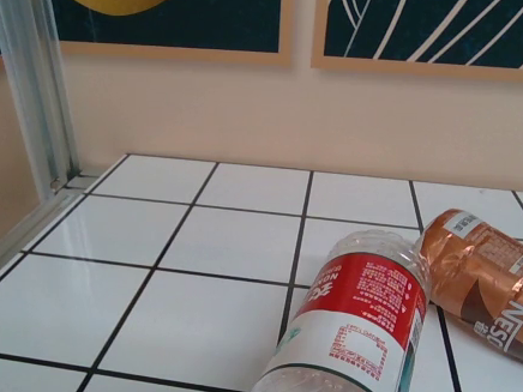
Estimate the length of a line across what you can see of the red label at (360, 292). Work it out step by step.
Actual size ≈ 5.7 cm
Edge pixels: (316, 278), (425, 313)
Size in pixels = sqrt((425 - 316)^2 + (313 - 278)^2) = 114 px
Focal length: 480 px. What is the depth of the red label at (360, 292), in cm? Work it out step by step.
Distance from the camera = focal length * actual size / size in pixels = 480 * 5.7 / 114 = 24.0 cm
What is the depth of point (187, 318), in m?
0.30
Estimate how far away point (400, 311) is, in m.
0.22
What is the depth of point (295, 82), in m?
0.45
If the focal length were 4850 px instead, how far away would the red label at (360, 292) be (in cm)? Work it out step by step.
Distance from the camera = focal length * actual size / size in pixels = 4850 * 5.7 / 114 = 242.5 cm
